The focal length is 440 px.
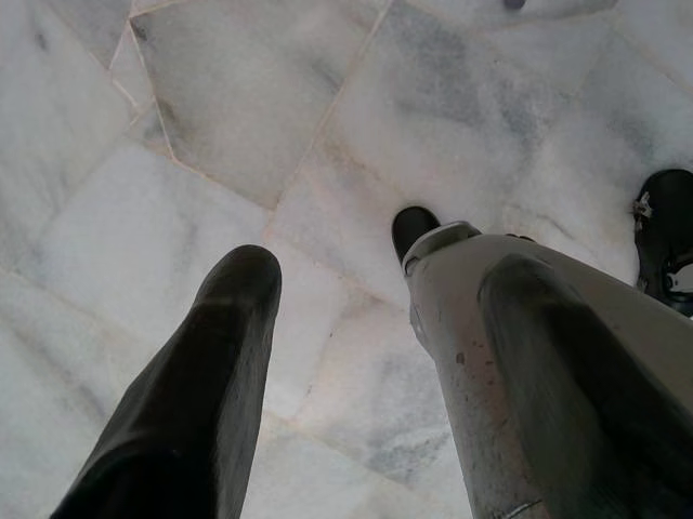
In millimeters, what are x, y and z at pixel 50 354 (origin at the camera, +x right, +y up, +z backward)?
(-494, -158, -721)

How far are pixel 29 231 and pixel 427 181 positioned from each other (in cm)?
62.3

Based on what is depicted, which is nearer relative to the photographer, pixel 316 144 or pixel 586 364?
pixel 586 364

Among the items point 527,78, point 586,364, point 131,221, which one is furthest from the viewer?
point 131,221

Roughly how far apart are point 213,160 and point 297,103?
0.146 meters

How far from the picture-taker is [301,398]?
2.193 feet

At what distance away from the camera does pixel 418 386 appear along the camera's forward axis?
2.105ft

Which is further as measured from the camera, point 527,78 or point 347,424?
point 347,424

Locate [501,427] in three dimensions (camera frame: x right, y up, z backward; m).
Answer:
(0.035, -0.039, -0.101)

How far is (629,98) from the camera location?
557 mm

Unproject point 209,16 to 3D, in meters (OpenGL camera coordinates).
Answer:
(-0.194, 0.335, -0.604)

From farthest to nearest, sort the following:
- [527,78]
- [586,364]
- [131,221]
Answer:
[131,221], [527,78], [586,364]

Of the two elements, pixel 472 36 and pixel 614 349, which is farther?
pixel 472 36

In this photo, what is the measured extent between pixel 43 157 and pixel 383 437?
67.2 cm

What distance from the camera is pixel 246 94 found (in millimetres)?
613

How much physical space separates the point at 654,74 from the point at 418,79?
11.56 inches

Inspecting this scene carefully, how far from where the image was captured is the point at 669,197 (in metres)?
0.549

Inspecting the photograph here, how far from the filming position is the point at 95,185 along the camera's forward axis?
66.4 centimetres

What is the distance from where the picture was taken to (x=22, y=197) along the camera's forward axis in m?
0.685

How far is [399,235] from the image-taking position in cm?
60.0

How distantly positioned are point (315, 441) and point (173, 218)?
40.2 cm

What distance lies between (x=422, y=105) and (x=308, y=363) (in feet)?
1.323

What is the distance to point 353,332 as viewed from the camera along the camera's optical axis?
643 mm
